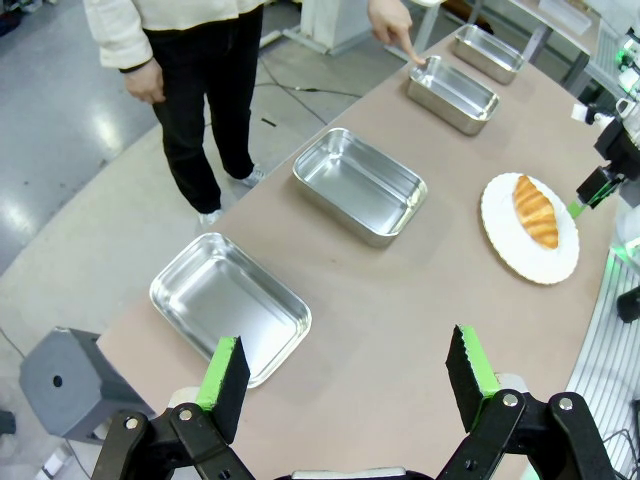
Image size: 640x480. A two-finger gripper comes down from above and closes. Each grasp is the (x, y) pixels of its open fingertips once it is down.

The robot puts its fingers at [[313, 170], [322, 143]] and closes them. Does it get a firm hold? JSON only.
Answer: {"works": false, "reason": "slips"}

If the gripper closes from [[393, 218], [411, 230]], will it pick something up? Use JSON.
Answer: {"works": true}

